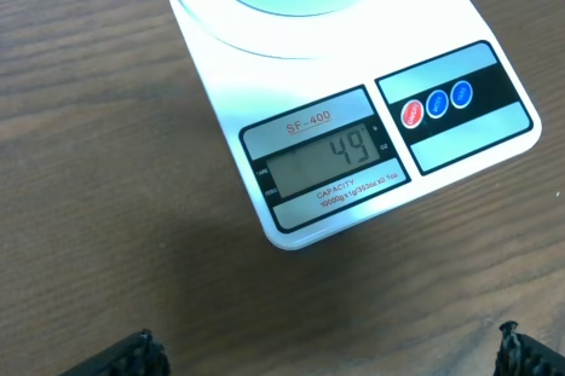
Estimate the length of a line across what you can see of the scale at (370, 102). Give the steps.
Real size ~ 15.2 cm
Edges: (222, 129), (483, 19)
Apparent size = sqrt((483 - 222)**2 + (129 - 19)**2) = 283 px
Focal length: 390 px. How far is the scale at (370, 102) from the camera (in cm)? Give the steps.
Distance from the camera = focal length * real size / apparent size = 390 * 15.2 / 283 = 20.9 cm
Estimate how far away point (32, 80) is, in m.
0.217
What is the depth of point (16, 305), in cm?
18.0
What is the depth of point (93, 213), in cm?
19.5
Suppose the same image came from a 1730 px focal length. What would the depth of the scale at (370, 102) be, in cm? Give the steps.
Distance from the camera = focal length * real size / apparent size = 1730 * 15.2 / 283 = 92.9 cm
